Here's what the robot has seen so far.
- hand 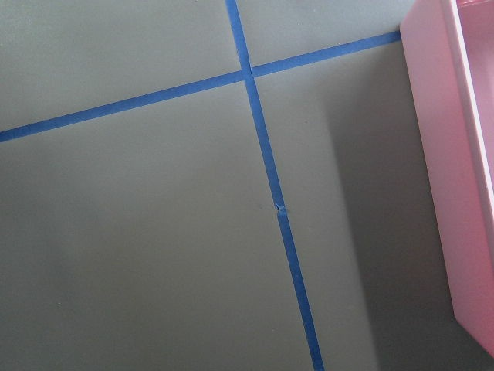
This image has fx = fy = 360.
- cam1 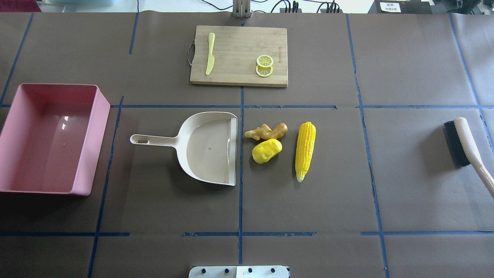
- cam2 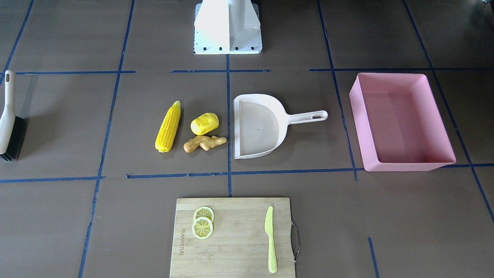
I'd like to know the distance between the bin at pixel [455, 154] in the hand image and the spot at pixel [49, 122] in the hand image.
approx. 36.5 centimetres

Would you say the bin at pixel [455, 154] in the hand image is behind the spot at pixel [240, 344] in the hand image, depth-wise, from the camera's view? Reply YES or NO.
NO

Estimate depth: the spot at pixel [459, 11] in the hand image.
approx. 33.5 centimetres

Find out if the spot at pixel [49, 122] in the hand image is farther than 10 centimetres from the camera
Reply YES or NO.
YES

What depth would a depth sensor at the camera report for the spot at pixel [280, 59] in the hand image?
approx. 34.3 centimetres

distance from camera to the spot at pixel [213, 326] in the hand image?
approx. 35.7 centimetres

